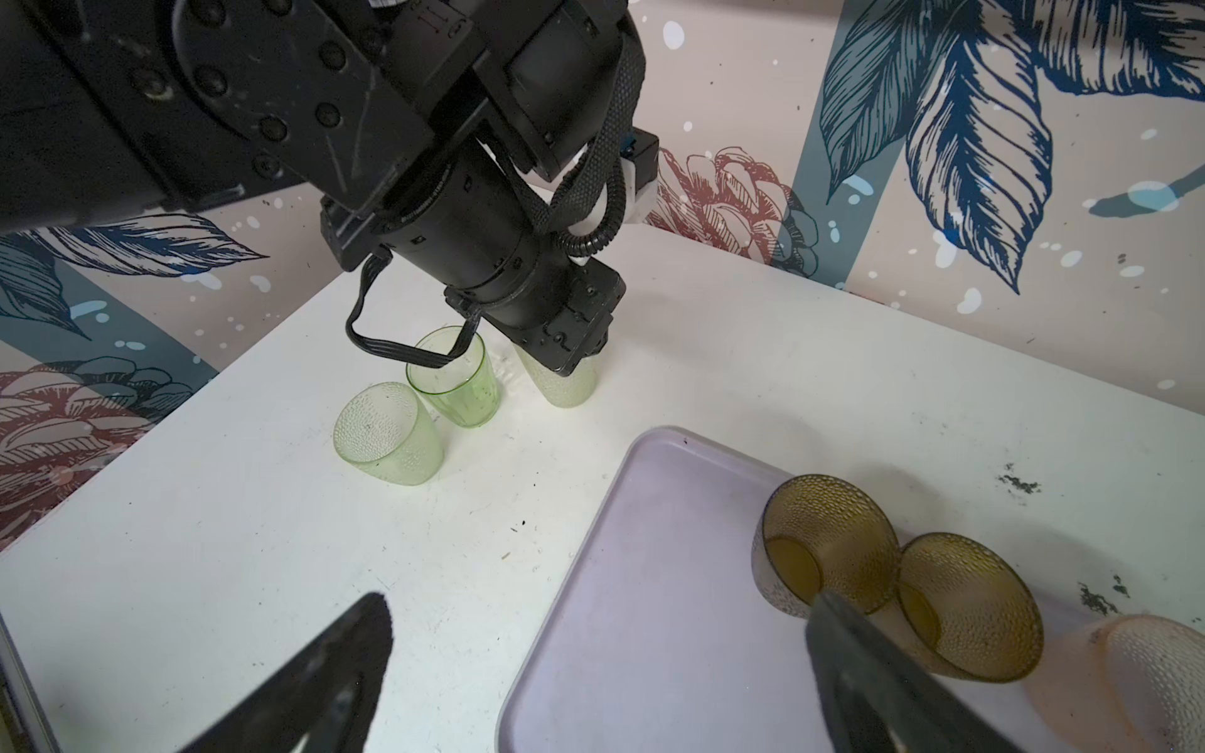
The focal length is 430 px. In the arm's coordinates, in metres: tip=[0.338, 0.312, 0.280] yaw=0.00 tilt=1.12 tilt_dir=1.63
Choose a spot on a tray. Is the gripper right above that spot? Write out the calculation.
Tray: pixel (667, 662)
Going straight down, the gripper lands at: (638, 679)
Error right in the picture: about 0.021 m
Error up in the picture: about 0.009 m
Picture right, in the arm's axes = (cos(yaw), sin(yaw)) = (cos(0.00), sin(0.00)) = (1.000, 0.000)
Picture up, in the arm's axes = (-sin(yaw), cos(yaw)) = (0.000, 1.000)
Move = error right * picture right + error up * picture up = 0.021 * (1.000, 0.000) + 0.009 * (0.000, 1.000) = (0.021, 0.009) m
Goal = tip + move = (0.338, 0.312) + (0.021, 0.009) = (0.359, 0.321) m
Distance to move = sqrt(0.021^2 + 0.009^2) = 0.023 m
Lined up (within 0.02 m)? 0.023 >= 0.02, so no
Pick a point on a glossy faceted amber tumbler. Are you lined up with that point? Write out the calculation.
Glossy faceted amber tumbler: pixel (826, 542)
Going straight down, the gripper lands at: (638, 679)
Error right in the picture: about 0.143 m
Error up in the picture: about 0.074 m
Picture right, in the arm's axes = (cos(yaw), sin(yaw)) = (cos(0.00), sin(0.00)) = (1.000, 0.000)
Picture up, in the arm's axes = (-sin(yaw), cos(yaw)) = (0.000, 1.000)
Move = error right * picture right + error up * picture up = 0.143 * (1.000, 0.000) + 0.074 * (0.000, 1.000) = (0.143, 0.074) m
Goal = tip + move = (0.338, 0.312) + (0.143, 0.074) = (0.481, 0.386) m
Distance to move = sqrt(0.143^2 + 0.074^2) = 0.161 m
Lined up (within 0.02 m)? 0.161 >= 0.02, so no
